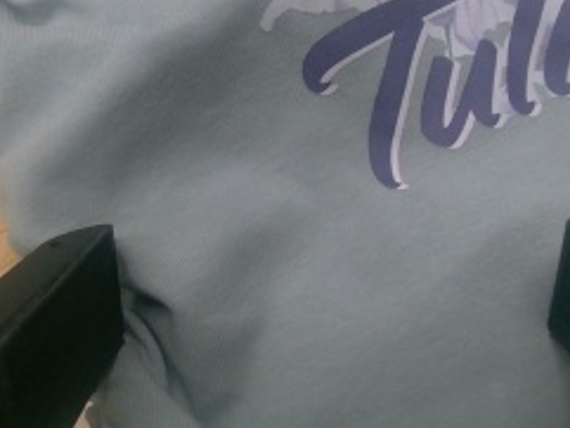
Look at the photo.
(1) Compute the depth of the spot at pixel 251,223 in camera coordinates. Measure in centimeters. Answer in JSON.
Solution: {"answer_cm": 9.9}
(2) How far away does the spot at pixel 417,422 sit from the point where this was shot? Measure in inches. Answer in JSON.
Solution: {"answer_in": 3.5}
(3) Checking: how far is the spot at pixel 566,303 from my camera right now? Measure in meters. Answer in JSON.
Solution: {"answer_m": 0.088}
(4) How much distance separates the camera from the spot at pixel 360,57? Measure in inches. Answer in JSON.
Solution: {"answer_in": 4.5}
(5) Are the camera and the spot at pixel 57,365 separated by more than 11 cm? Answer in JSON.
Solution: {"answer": false}
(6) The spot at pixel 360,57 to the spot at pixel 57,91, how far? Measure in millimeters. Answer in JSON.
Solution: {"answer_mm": 65}
